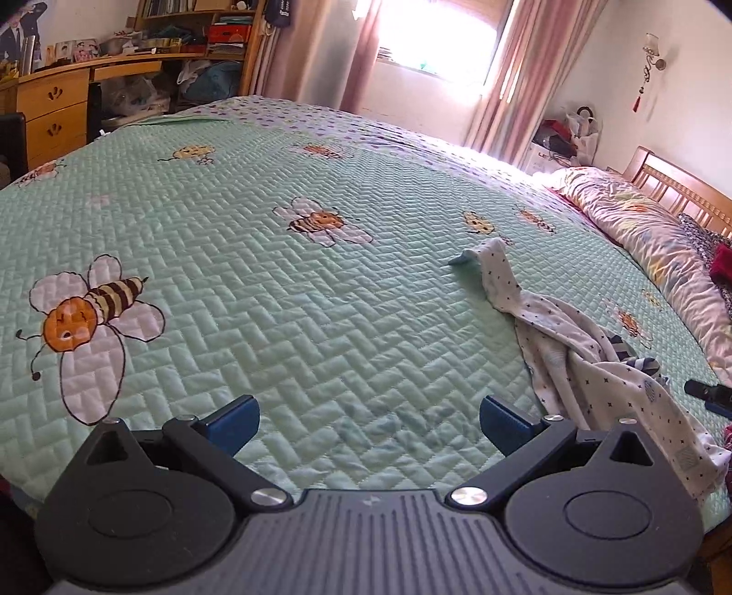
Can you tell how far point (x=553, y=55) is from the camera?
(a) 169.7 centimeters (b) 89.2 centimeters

a

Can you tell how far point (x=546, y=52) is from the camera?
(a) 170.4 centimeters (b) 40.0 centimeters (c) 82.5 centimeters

a

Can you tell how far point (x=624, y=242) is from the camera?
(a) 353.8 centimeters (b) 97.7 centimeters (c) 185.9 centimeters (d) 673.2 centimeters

b

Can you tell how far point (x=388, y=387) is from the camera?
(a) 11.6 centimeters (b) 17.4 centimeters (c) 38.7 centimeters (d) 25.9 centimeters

d

